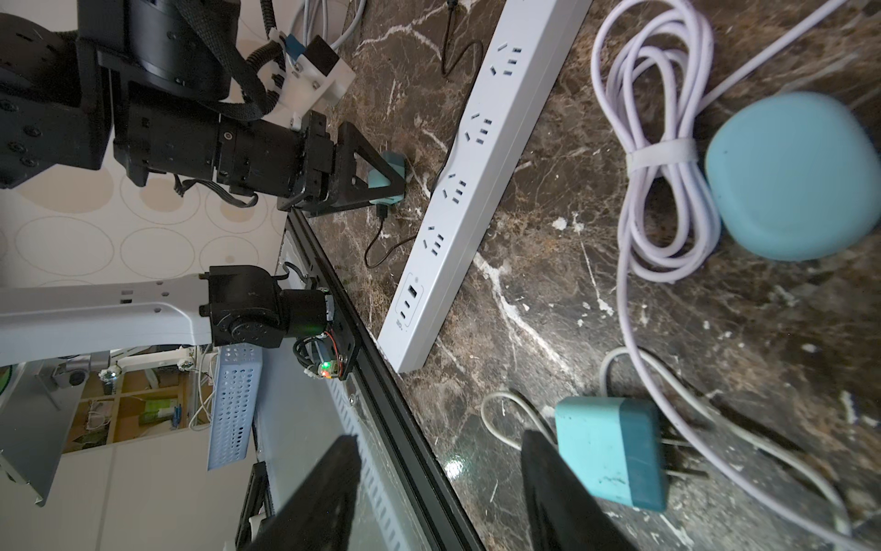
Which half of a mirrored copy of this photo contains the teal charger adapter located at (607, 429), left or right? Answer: left
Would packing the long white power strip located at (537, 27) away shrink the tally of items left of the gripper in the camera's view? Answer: no
